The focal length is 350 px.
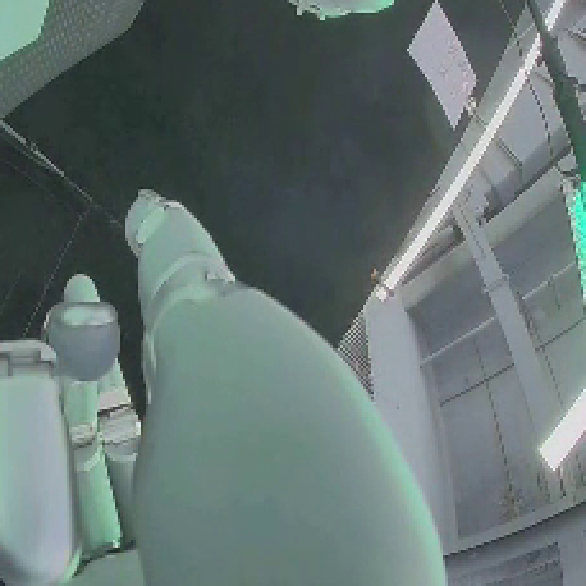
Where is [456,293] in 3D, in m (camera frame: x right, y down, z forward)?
(1.565, -0.026, 3.216)

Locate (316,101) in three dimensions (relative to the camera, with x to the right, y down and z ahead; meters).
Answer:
(0.086, -0.450, 0.993)

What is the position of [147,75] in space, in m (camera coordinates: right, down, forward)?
(-0.363, -0.487, 0.820)

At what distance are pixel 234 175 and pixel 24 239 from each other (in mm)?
600

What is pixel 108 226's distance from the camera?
0.90m

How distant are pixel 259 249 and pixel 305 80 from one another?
1.420 ft

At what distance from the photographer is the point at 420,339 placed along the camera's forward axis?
10.933ft

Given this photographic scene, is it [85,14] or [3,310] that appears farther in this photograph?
[3,310]

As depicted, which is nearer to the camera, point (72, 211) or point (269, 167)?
point (72, 211)

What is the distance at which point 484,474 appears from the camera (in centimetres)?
232.9

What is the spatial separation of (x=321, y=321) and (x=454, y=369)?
2.29 m

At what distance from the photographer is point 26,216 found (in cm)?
69.9

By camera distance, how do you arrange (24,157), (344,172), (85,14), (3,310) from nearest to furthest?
(85,14)
(3,310)
(24,157)
(344,172)

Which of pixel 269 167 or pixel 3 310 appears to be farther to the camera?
pixel 269 167

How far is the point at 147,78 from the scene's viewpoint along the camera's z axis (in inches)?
32.39

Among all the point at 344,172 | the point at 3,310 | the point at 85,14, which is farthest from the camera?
the point at 344,172

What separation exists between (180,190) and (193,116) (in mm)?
176

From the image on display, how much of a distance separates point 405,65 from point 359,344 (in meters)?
1.37

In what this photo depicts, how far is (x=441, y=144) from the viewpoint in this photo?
1.17 meters

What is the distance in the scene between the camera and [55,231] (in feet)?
2.48

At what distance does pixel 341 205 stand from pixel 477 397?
7.477 ft

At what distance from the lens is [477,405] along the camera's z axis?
2.67 metres

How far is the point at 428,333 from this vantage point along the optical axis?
3.30 m
